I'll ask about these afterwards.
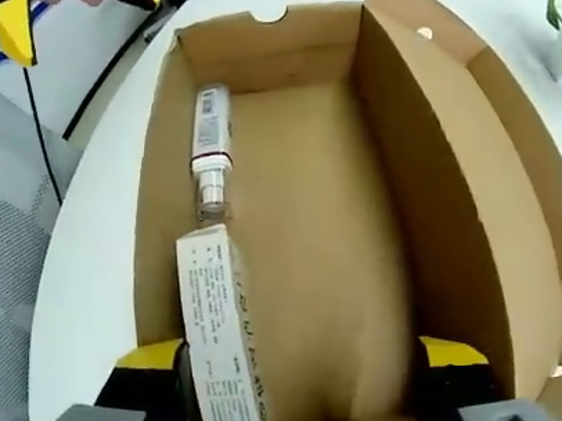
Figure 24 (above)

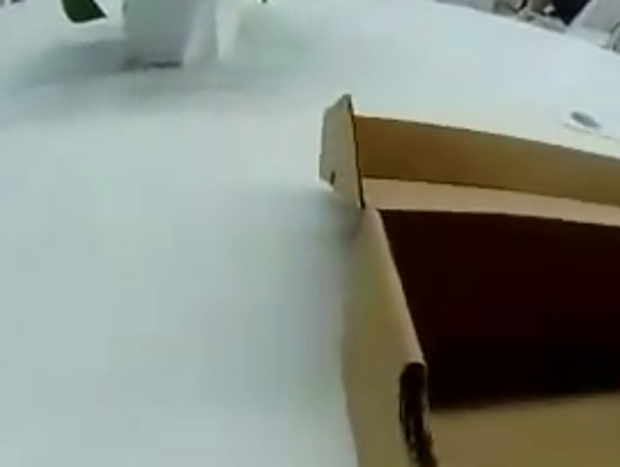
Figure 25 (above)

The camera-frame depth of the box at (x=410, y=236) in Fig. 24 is 18.4 cm.
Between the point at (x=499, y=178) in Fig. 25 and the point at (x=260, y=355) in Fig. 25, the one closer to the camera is the point at (x=260, y=355) in Fig. 25.
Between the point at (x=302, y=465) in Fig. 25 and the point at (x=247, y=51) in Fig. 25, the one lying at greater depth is the point at (x=247, y=51) in Fig. 25.
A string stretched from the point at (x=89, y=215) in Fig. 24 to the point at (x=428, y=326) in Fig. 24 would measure 28.9 cm.
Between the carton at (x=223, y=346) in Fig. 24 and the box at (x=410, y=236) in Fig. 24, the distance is 13.9 cm.
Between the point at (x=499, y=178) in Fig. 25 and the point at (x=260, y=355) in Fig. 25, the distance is 18.5 cm.
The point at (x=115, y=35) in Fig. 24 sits 146.2 cm from the camera.
